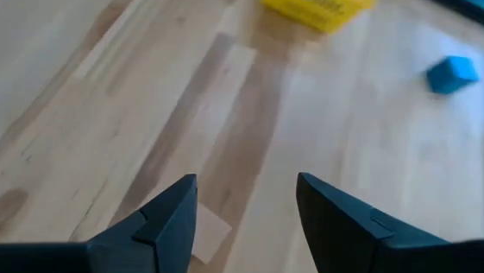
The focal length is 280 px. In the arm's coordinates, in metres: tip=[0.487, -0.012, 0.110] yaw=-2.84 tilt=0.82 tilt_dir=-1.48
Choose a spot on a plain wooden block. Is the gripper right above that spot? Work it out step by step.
Plain wooden block: at (213, 228)
Going straight down, the gripper lands at: (204, 224)
Error right in the picture ~ 0.007 m
Error up in the picture ~ -0.002 m
Picture right, in the arm's axes = (cos(yaw), sin(yaw)) = (cos(-2.84), sin(-2.84)) = (-0.955, -0.297)
Picture up, in the arm's axes = (-sin(yaw), cos(yaw)) = (0.297, -0.955)
Move = error right * picture right + error up * picture up = 0.007 * (-0.955, -0.297) + (-0.002) * (0.297, -0.955) = (-0.007, 0.000) m
Goal = tip + move = (0.487, -0.012) + (-0.007, 0.000) = (0.480, -0.012) m
Distance to move = sqrt((-0.007)**2 + 0.000**2) = 0.007 m
Lined up (within 0.02 m)? 0.007 < 0.02, so yes
